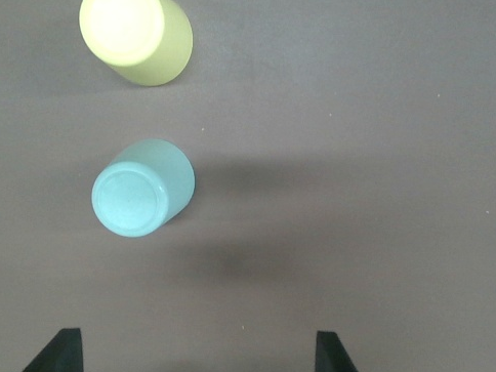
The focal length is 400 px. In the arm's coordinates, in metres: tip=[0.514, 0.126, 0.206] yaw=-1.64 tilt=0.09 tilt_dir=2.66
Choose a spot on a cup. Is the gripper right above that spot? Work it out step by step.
Cup: at (146, 187)
Spot straight below the gripper: (223, 215)
Error right in the image ~ -0.050 m
Error up in the image ~ 0.043 m
Image right, in the arm's axes = (cos(yaw), sin(yaw)) = (cos(-1.64), sin(-1.64)) = (-0.069, -0.998)
Image up, in the arm's axes = (-sin(yaw), cos(yaw)) = (0.998, -0.069)
Move = error right * image right + error up * image up = -0.050 * (-0.069, -0.998) + 0.043 * (0.998, -0.069) = (0.046, 0.047) m
Goal = tip + move = (0.514, 0.126) + (0.046, 0.047) = (0.560, 0.173) m
Length of the move = sqrt(0.046**2 + 0.047**2) = 0.066 m
Lined up (within 0.02 m)? 0.066 >= 0.02, so no
